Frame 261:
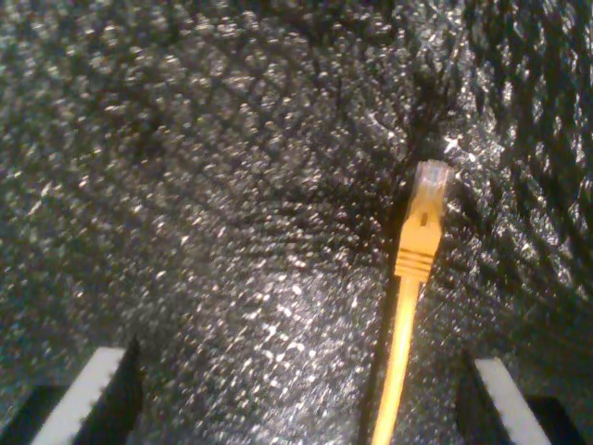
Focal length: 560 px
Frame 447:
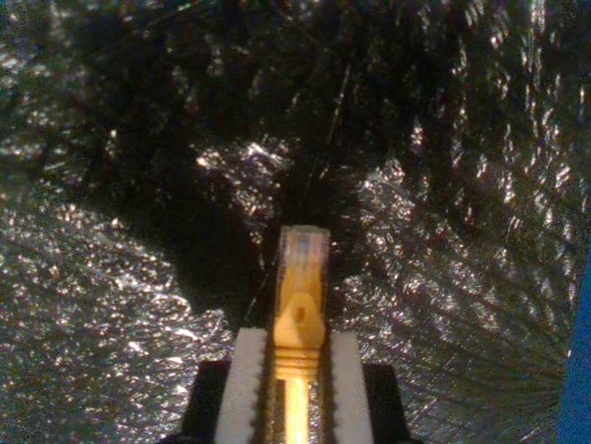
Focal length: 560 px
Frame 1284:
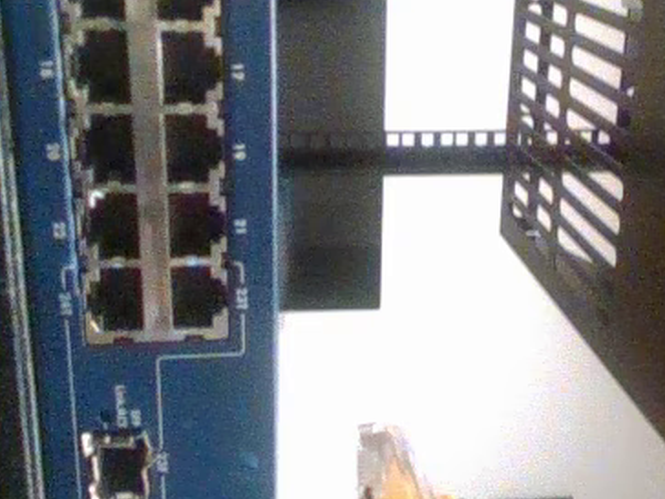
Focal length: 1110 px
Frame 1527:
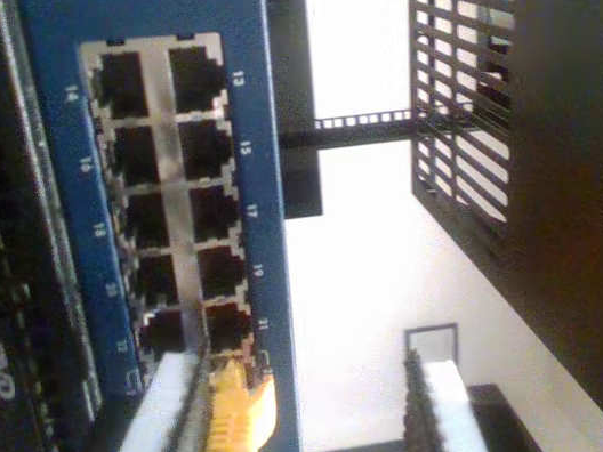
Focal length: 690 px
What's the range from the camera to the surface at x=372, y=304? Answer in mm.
4019 millimetres.
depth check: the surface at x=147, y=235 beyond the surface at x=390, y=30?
No.
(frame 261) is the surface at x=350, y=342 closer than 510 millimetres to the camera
Yes.
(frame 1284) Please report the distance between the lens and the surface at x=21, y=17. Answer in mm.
185 millimetres.
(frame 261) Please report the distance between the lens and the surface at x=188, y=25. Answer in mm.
168 millimetres.
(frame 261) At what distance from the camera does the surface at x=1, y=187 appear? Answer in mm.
183 millimetres.
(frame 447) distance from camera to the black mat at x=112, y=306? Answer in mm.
140 millimetres.
